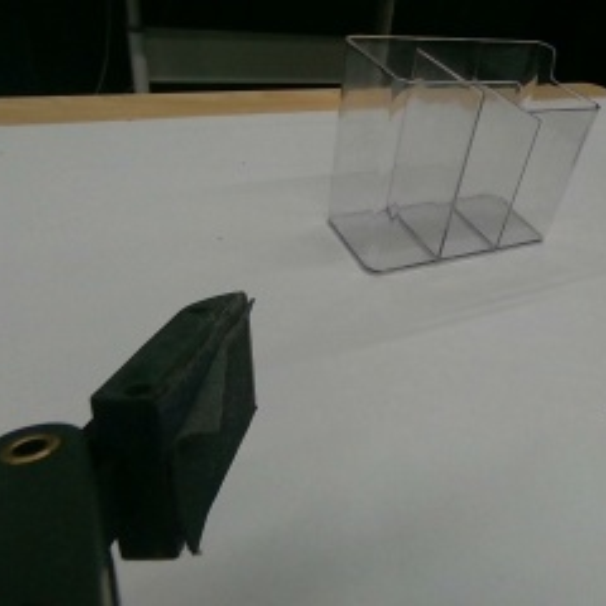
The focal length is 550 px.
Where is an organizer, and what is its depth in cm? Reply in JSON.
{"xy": [463, 124], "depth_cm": 25.1}
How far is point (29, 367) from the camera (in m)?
0.208
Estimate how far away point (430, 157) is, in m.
0.256
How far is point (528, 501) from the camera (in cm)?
20.0
